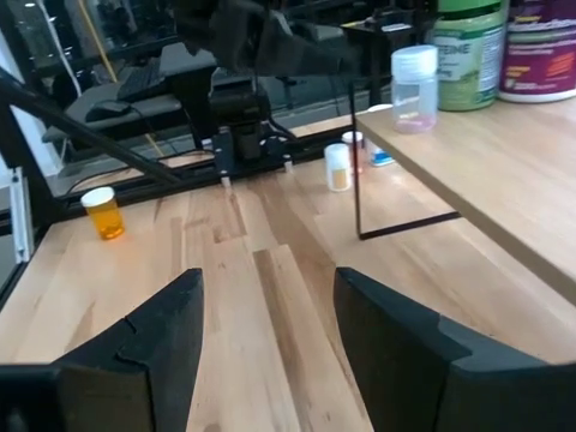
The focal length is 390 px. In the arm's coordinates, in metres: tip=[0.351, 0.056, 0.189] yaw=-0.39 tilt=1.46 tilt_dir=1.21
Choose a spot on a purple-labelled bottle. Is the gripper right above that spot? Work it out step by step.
Purple-labelled bottle: pixel (550, 48)
Where the gripper would land: below the picture
Error right in the picture: about 0.228 m
Error up in the picture: about 0.231 m
Picture right, in the arm's axes = (cos(yaw), sin(yaw)) = (cos(-0.39), sin(-0.39)) = (0.925, -0.380)
Picture up, in the arm's axes = (-sin(yaw), cos(yaw)) = (0.380, 0.925)
Move = error right * picture right + error up * picture up = 0.228 * (0.925, -0.380) + 0.231 * (0.380, 0.925) = (0.299, 0.127) m
New position = tip + move = (0.351, 0.056) + (0.299, 0.127) = (0.650, 0.183) m
Distance to move = sqrt(0.299^2 + 0.127^2) = 0.325 m
Lined up (within 0.02 m)? 0.325 >= 0.02, so no
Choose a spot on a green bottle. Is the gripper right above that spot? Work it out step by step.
Green bottle: pixel (471, 54)
Where the gripper would land: below the picture
Error right in the picture: about 0.175 m
Error up in the picture: about 0.240 m
Picture right, in the arm's axes = (cos(yaw), sin(yaw)) = (cos(-0.39), sin(-0.39)) = (0.925, -0.380)
Picture up, in the arm's axes = (-sin(yaw), cos(yaw)) = (0.380, 0.925)
Move = error right * picture right + error up * picture up = 0.175 * (0.925, -0.380) + 0.240 * (0.380, 0.925) = (0.253, 0.156) m
New position = tip + move = (0.351, 0.056) + (0.253, 0.156) = (0.604, 0.212) m
Distance to move = sqrt(0.253^2 + 0.156^2) = 0.297 m
Lined up (within 0.02 m)? 0.297 >= 0.02, so no
